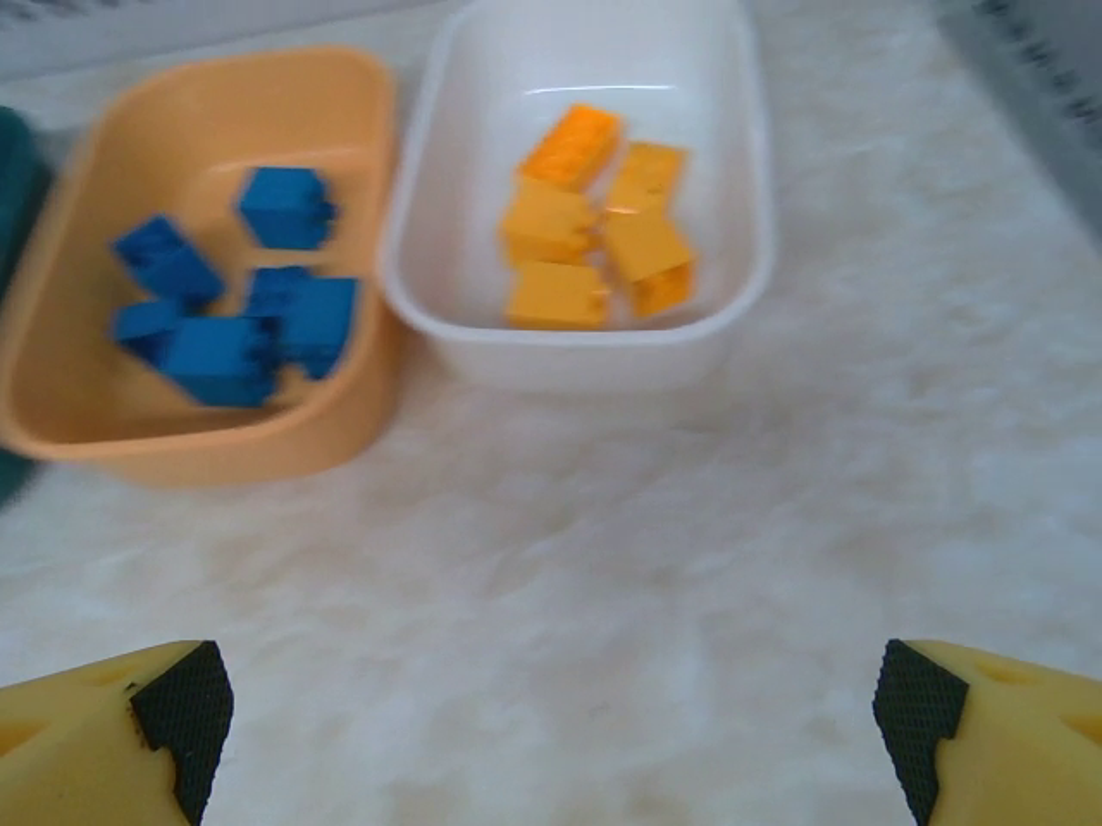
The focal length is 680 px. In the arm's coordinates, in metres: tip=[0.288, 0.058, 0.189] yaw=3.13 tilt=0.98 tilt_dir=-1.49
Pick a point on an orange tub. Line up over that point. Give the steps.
Orange tub: at (188, 462)
Going straight down, the gripper lands at: (612, 757)
Error right in the picture ≈ -0.164 m
Error up in the picture ≈ 0.105 m
Picture right, in the arm's axes = (cos(yaw), sin(yaw)) = (cos(3.13), sin(3.13)) = (-1.000, 0.012)
Picture up, in the arm's axes = (-sin(yaw), cos(yaw)) = (-0.012, -1.000)
Move = error right × picture right + error up × picture up = -0.164 × (-1.000, 0.012) + 0.105 × (-0.012, -1.000) = (0.163, -0.107) m
Target = tip + move = (0.288, 0.058) + (0.163, -0.107) = (0.451, -0.049) m
Length of the move = √(0.163² + (-0.107)²) = 0.195 m
Lined up before the move (within 0.02 m)? 0.195 ≥ 0.02, so no
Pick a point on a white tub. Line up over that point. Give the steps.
White tub: at (567, 357)
Going straight down, the gripper lands at: (612, 757)
Error right in the picture ≈ -0.010 m
Error up in the picture ≈ 0.142 m
Picture right, in the arm's axes = (cos(yaw), sin(yaw)) = (cos(3.13), sin(3.13)) = (-1.000, 0.012)
Picture up, in the arm's axes = (-sin(yaw), cos(yaw)) = (-0.012, -1.000)
Move = error right × picture right + error up × picture up = -0.010 × (-1.000, 0.012) + 0.142 × (-0.012, -1.000) = (0.008, -0.142) m
Target = tip + move = (0.288, 0.058) + (0.008, -0.142) = (0.296, -0.084) m
Length of the move = √(0.008² + (-0.142)²) = 0.142 m
Lined up before the move (within 0.02 m)? 0.142 ≥ 0.02, so no
